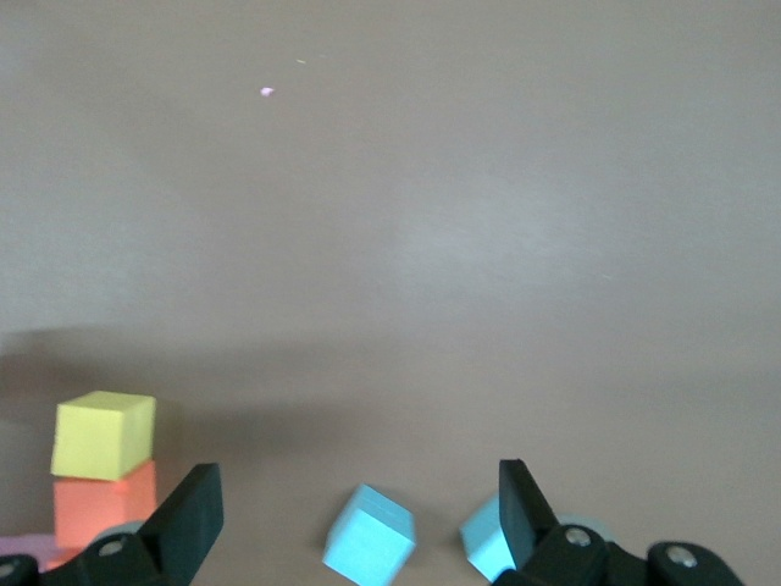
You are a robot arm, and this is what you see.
Relative to the end effector, the yellow cube at pixel column 104, row 434 falls on the left.
Relative to the jaws and in their own frame, the orange block at pixel column 88, row 506 is 25.9 centimetres left, 15.7 centimetres down and 24.0 centimetres forward.
Measured from the fingertips, the light blue cube at pixel column 370, row 543 is 31.1 centimetres away.
Along the tool axis, the yellow cube at pixel column 104, row 434 sits beyond the tool tip by 24.6 centimetres.
